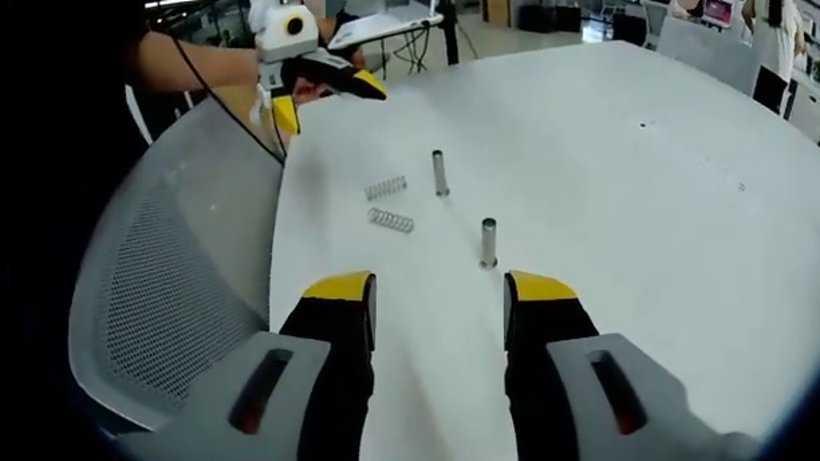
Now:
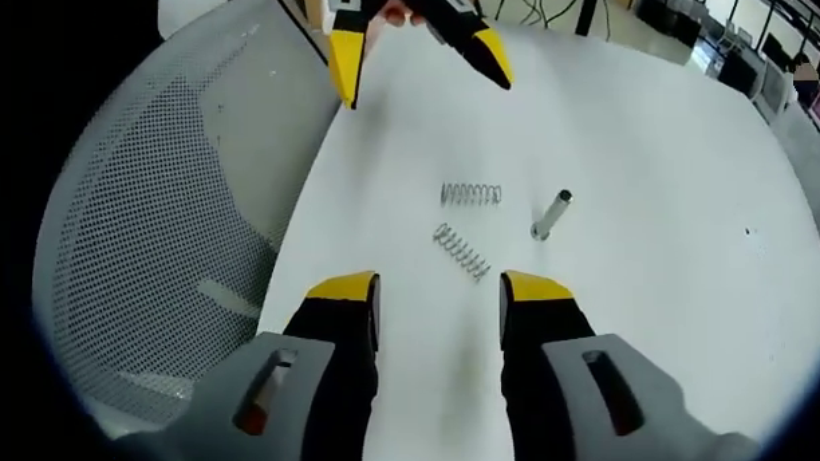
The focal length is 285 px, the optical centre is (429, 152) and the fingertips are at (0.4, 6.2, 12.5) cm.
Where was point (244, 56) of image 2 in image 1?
[205, 155]
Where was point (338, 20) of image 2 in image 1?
[273, 94]
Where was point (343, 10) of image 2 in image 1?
[274, 88]
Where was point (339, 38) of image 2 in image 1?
[279, 101]
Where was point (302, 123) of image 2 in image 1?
[257, 200]
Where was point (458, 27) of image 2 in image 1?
[343, 78]
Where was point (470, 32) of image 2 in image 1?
[351, 76]
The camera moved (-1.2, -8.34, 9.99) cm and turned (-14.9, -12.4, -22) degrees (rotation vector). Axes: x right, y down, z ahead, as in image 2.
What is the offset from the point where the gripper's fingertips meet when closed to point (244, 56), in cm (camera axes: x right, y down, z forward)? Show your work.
Match in image 1: (205, 155)
Lens distortion: too large to triangulate
Depth ≈ 22.2 cm
Right of the camera ≈ -17.9 cm
Down from the camera ≈ -9.2 cm
From the fingertips = (right, down, depth) - fingertips = (-17.9, -9.2, 22.2) - (0.4, 6.2, 12.5) = (-18.3, -15.4, 9.7) cm
Between the fingers? no
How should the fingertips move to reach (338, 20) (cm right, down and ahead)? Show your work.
Match in image 1: (273, 94)
Lens distortion: too large to triangulate
Depth ≈ 16.8 cm
Right of the camera ≈ -6.1 cm
Down from the camera ≈ -8.8 cm
From the fingertips = (right, down, depth) - fingertips = (-6.1, -8.8, 16.8) - (0.4, 6.2, 12.5) = (-6.5, -15.0, 4.3) cm
Between the fingers? no
